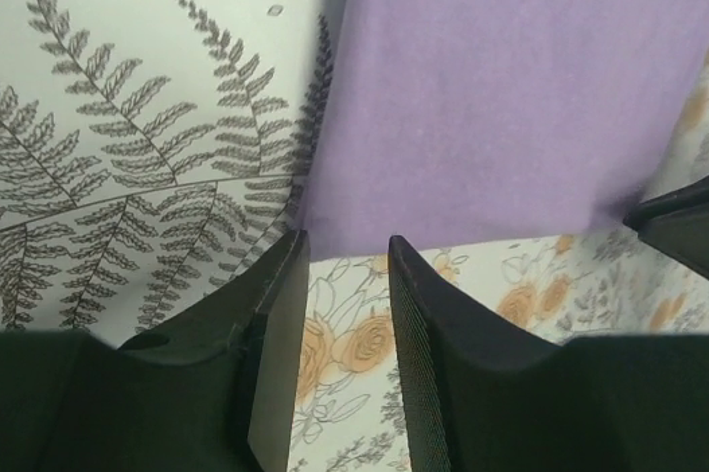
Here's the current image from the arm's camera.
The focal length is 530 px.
The side offset from the fingertips to the floral cloth at (x=136, y=10) works out to 4.7cm left.
Compared with the fingertips, the lavender fabric at (x=534, y=3) sits off to the side by 6.9cm right.
Counting only the direction the gripper points, the lavender fabric at (x=534, y=3) is ahead of the jaw tips by 9.3cm.
